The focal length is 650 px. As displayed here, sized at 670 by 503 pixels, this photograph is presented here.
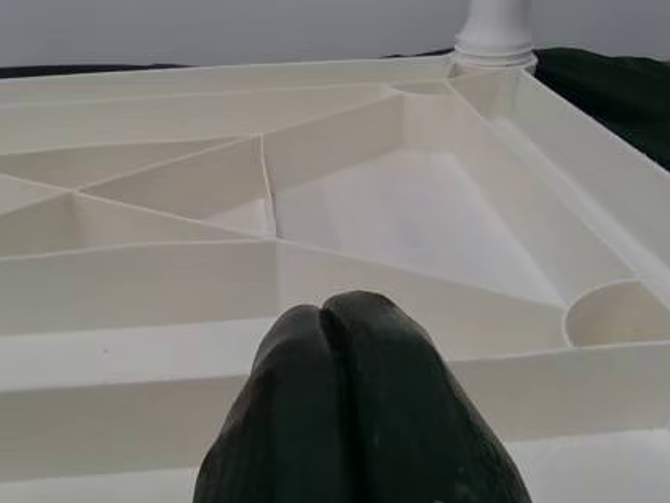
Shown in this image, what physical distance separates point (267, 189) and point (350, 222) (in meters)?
0.037

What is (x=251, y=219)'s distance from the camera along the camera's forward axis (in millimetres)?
262

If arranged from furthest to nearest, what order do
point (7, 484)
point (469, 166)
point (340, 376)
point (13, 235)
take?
point (469, 166) → point (13, 235) → point (7, 484) → point (340, 376)

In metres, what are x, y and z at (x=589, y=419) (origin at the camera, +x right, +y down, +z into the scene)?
(0.063, 0.042, 0.167)

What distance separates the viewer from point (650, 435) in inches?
6.59

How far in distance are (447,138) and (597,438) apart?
0.183 meters

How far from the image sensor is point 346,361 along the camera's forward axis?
0.238 feet

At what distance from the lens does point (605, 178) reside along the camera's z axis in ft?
0.851

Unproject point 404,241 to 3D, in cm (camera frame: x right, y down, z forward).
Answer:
(2.6, -0.4, 25.3)

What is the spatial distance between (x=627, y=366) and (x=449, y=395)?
109 millimetres

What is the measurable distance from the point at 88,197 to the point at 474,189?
0.162m

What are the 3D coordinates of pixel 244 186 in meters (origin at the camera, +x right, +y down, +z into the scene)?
(-0.039, -0.028, 0.274)

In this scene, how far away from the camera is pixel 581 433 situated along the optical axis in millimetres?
168

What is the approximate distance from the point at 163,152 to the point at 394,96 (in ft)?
0.375

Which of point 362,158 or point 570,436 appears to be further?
point 362,158

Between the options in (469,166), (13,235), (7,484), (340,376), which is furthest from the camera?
(469,166)

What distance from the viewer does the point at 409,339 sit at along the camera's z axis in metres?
0.077

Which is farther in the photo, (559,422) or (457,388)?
(559,422)

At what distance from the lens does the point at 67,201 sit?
0.225m

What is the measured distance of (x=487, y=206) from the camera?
0.277m

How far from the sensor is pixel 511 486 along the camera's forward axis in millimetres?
68

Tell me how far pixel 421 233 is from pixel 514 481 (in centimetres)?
19.3
